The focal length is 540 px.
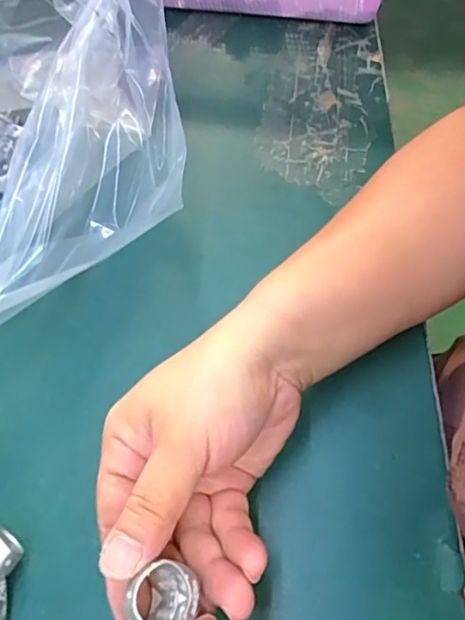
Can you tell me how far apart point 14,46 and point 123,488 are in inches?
13.45

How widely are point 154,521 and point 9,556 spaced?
0.333 ft

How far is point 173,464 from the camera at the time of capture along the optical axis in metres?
0.222

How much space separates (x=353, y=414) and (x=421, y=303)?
7.0 cm

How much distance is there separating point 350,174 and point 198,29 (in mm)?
211

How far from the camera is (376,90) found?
409 mm

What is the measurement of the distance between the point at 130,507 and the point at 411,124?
1334mm

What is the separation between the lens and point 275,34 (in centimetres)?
45.0

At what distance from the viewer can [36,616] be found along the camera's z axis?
28.2 cm

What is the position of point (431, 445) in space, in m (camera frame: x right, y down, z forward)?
(0.103, 0.069, 0.288)

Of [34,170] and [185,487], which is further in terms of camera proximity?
[34,170]

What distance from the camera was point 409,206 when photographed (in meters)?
0.276

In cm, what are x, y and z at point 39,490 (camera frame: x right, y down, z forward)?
(-10.1, 9.4, 30.8)

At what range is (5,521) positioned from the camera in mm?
303

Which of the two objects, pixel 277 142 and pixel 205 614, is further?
pixel 277 142

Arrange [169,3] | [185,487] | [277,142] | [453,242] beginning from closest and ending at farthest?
1. [185,487]
2. [453,242]
3. [277,142]
4. [169,3]

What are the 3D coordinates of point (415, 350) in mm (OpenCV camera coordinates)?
(105, 22, 310)

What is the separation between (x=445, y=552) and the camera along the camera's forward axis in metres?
0.269

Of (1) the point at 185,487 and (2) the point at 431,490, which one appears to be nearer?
(1) the point at 185,487

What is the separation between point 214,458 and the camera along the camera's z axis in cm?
22.6

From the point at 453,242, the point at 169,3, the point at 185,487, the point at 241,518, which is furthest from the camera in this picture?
the point at 169,3

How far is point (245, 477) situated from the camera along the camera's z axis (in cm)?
26.6
